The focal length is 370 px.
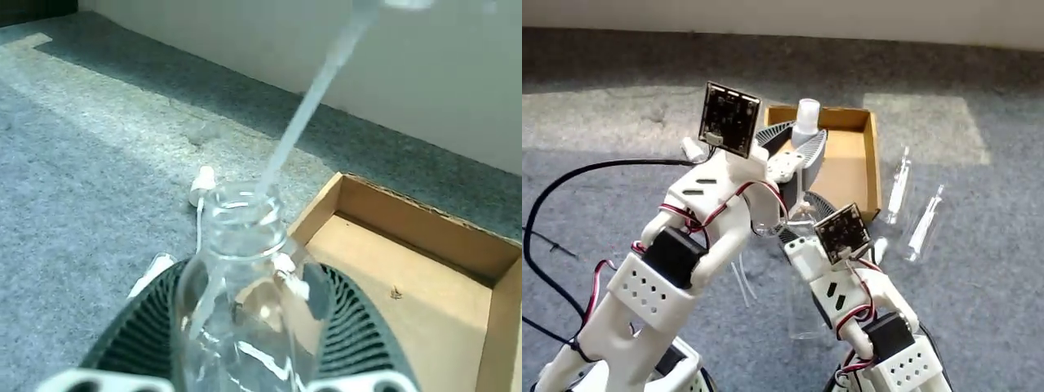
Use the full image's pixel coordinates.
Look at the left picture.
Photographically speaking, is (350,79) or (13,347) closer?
(13,347)

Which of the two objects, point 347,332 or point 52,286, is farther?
point 52,286

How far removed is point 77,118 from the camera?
0.41 meters

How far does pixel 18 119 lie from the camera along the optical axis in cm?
39.6

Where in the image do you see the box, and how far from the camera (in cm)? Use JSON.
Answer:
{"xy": [408, 262], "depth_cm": 29.6}

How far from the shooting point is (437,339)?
0.25 m

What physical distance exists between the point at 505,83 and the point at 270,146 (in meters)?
0.24

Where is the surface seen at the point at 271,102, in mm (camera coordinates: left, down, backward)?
(-2, -122, -479)

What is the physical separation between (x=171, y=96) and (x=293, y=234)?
295 mm

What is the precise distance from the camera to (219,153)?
0.39 metres

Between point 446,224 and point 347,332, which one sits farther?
point 446,224

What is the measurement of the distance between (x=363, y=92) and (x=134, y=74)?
0.30m

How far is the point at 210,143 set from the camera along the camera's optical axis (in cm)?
39.8

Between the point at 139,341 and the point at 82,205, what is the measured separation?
0.860 ft

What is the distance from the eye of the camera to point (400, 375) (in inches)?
2.92

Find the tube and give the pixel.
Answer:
(314, 91)

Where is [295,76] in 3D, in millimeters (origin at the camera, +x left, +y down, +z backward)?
(-34, -161, -492)

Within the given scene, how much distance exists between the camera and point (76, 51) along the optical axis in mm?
534

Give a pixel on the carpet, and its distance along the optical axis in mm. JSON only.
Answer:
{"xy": [163, 176], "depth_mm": 351}

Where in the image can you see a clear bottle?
(246,278)

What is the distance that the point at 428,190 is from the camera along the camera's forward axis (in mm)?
372
